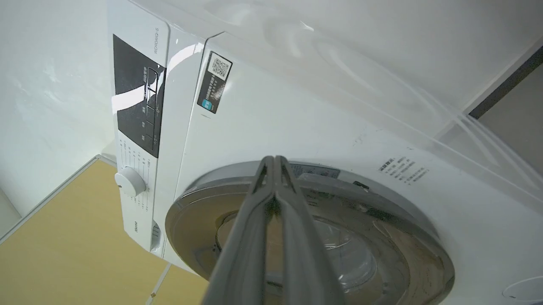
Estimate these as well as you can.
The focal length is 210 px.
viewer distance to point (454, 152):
10.4 inches.
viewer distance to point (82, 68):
35.6 inches.
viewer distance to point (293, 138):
9.6 inches.
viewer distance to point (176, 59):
9.0 inches.
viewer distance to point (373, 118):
9.0 inches.
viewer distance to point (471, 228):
10.8 inches.
